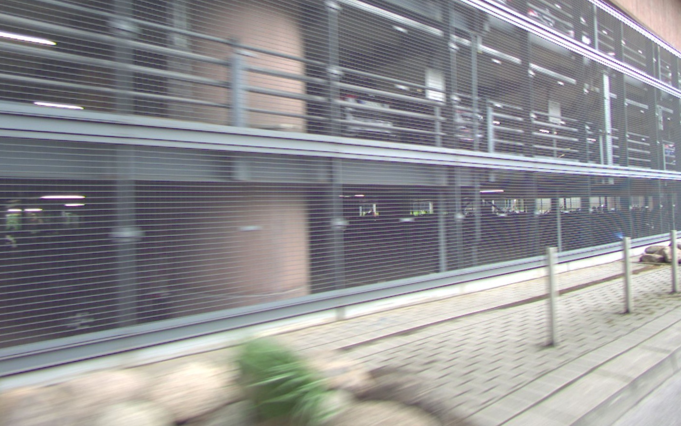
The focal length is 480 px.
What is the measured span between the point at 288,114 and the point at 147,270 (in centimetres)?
410

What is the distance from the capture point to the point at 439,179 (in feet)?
25.2

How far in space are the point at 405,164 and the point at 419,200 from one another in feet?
1.76

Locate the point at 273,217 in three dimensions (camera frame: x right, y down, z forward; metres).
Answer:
(-0.88, 0.06, 6.19)

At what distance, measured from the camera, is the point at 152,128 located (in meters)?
4.31

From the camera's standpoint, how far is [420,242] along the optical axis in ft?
22.1

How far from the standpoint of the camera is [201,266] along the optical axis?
6.05m

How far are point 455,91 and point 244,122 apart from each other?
3978 millimetres

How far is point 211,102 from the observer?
502 cm

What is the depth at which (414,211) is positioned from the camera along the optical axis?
6818 millimetres

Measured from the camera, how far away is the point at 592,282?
8296mm

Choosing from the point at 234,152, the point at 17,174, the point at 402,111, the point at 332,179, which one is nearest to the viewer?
the point at 17,174

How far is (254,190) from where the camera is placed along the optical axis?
6.10 meters

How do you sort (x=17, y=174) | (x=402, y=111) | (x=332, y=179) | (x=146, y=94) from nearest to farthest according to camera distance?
(x=17, y=174) → (x=146, y=94) → (x=332, y=179) → (x=402, y=111)

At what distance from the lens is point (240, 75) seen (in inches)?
201

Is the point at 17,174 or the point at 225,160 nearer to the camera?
the point at 17,174

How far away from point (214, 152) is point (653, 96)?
45.6 feet

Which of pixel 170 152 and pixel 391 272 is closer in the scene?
pixel 170 152

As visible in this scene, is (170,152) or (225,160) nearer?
(170,152)

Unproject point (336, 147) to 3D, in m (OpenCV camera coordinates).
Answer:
(-0.06, -0.77, 5.77)

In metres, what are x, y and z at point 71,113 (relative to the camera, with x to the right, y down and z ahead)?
(-2.23, -0.79, 3.85)

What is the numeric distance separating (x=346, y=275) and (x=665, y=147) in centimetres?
1058

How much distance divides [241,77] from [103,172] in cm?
170
